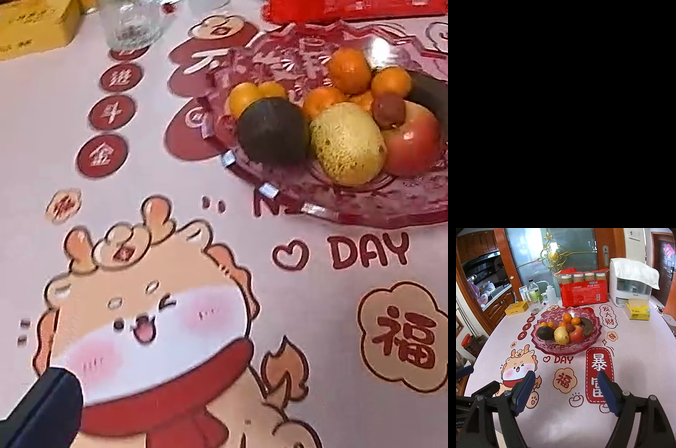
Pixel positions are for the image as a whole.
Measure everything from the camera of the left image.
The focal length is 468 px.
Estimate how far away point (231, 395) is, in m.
0.312
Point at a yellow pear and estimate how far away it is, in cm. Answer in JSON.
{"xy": [347, 143], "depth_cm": 36.4}
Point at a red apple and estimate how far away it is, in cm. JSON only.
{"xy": [412, 138], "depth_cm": 38.0}
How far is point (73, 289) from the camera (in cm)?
35.9
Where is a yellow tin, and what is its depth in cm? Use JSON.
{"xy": [21, 28], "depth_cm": 53.7}
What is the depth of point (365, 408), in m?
0.306
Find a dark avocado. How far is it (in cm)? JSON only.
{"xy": [271, 130], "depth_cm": 35.3}
